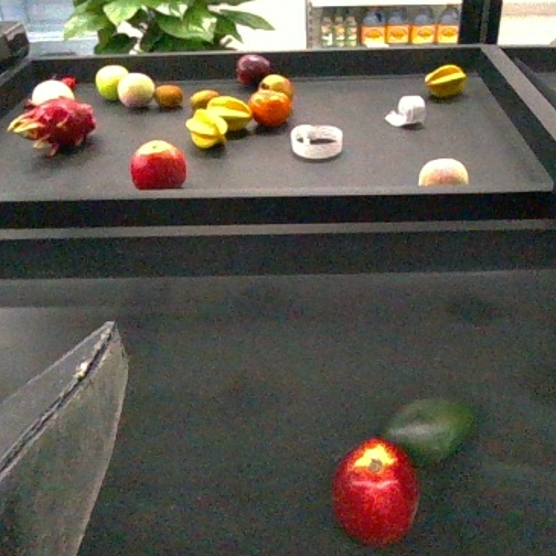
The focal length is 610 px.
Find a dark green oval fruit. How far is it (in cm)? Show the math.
Position in the image: (430, 427)
Edges: (408, 406), (458, 448)
Span in pixels = √((458 − 408)² + (448 − 406)²) = 65 px
Real span ≈ 5.9 cm
Depth = focal length × real span / span in pixels = 610 × 5.9 / 65 = 55.4 cm
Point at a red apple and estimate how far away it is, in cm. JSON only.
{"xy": [375, 491], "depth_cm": 49.2}
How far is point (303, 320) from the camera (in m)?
0.766
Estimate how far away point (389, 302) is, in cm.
79.4
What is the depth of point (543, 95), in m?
1.368
